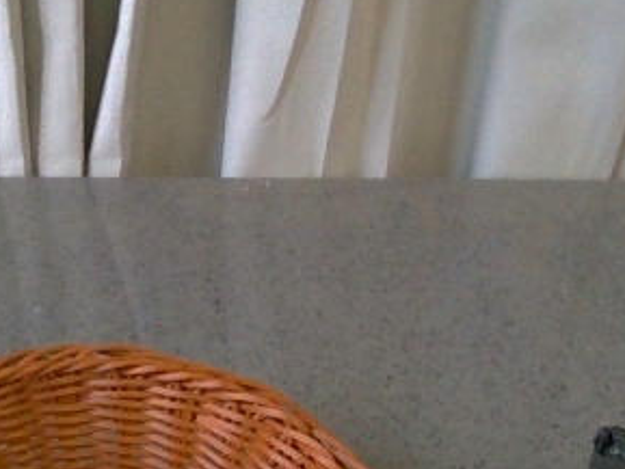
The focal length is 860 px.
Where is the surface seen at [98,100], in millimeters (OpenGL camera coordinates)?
(-154, 97, -607)

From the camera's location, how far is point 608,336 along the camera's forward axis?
52.0 cm

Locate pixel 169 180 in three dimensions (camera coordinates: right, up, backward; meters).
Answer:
(-0.107, 0.041, -0.641)

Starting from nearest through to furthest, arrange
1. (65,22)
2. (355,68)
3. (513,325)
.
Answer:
(513,325)
(65,22)
(355,68)

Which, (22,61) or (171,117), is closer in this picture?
(22,61)

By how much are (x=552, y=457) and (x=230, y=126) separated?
31.3 cm

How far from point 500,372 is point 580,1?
0.258 meters

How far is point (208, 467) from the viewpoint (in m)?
0.360

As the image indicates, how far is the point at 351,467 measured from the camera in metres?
0.325

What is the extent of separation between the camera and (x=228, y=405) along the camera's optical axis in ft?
1.161

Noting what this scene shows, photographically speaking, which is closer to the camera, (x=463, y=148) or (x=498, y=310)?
(x=498, y=310)

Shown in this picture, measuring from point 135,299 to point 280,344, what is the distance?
0.094 metres

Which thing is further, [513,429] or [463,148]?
[463,148]

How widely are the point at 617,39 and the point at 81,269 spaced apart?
380mm

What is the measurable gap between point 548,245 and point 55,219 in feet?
1.089

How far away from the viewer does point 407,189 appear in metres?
0.653

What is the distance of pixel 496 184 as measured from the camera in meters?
0.668

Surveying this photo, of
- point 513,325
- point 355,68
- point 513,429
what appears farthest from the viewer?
point 355,68

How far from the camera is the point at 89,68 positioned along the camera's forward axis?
59.3 cm

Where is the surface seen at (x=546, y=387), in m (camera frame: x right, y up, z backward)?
(0.120, -0.081, -0.476)

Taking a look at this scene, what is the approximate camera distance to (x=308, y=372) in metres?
0.469

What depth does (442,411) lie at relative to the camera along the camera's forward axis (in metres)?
0.453

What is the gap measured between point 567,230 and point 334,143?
0.169m
